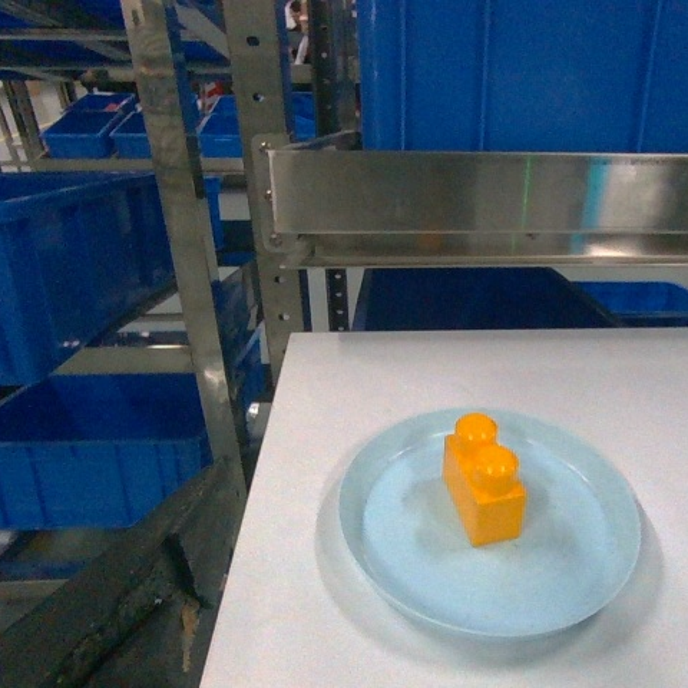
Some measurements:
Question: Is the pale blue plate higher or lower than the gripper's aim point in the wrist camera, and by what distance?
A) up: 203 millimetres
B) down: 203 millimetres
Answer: B

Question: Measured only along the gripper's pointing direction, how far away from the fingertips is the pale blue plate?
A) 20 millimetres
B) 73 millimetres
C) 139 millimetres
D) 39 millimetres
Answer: C

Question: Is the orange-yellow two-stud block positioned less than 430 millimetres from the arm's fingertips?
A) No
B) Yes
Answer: B

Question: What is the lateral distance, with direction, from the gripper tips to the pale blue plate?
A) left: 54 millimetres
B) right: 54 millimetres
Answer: B

